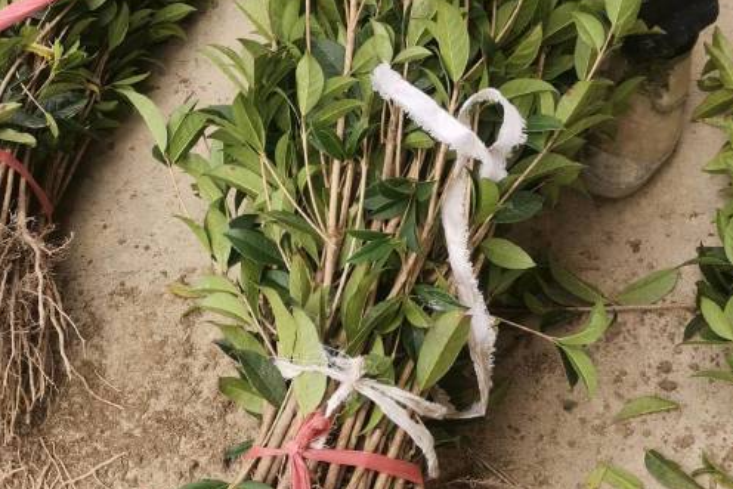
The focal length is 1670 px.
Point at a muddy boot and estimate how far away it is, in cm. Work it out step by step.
Pixel: (640, 129)
Edge pixels: (603, 198), (683, 53)
Size in pixels = √((683 - 603)² + (198 - 53)²) = 166 px
Actual size ≈ 19.4 cm
Depth = focal length · actual size / size in pixels = 1670 · 19.4 / 166 = 195.2 cm
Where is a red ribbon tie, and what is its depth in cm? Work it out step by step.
Pixel: (325, 454)
Edge pixels: (249, 457), (421, 470)
Size in pixels = √((421 - 249)² + (470 - 457)²) = 172 px
Actual size ≈ 16.4 cm
Depth = focal length · actual size / size in pixels = 1670 · 16.4 / 172 = 159.2 cm
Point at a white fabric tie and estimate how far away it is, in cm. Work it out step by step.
Pixel: (463, 198)
Edge pixels: (430, 98), (485, 409)
Size in pixels = √((485 - 430)² + (409 - 98)²) = 316 px
Actual size ≈ 31.3 cm
Depth = focal length · actual size / size in pixels = 1670 · 31.3 / 316 = 165.4 cm
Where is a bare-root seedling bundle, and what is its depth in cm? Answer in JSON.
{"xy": [346, 350], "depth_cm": 162.4}
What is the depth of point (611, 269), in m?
1.956
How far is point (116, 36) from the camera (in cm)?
206.8
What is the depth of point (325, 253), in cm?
167.2
